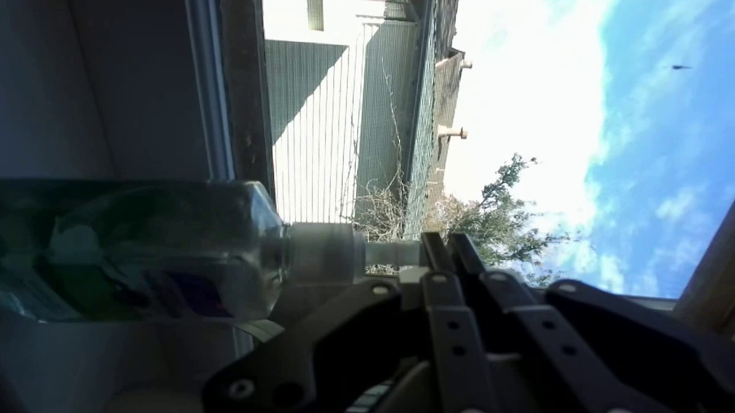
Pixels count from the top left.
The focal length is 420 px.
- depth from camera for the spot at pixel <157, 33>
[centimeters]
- Close to 20.7 centimeters.
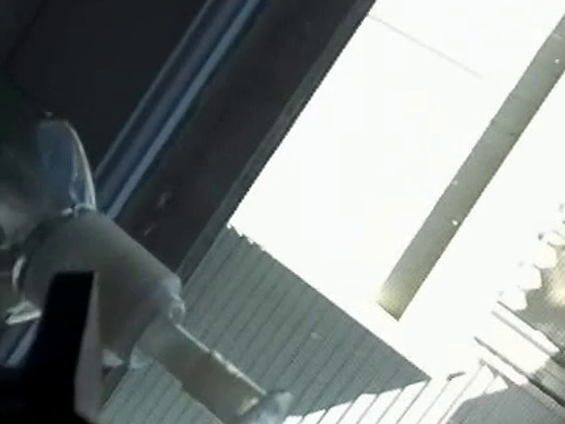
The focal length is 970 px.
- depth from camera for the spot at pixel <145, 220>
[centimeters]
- Close to 36.1 centimeters.
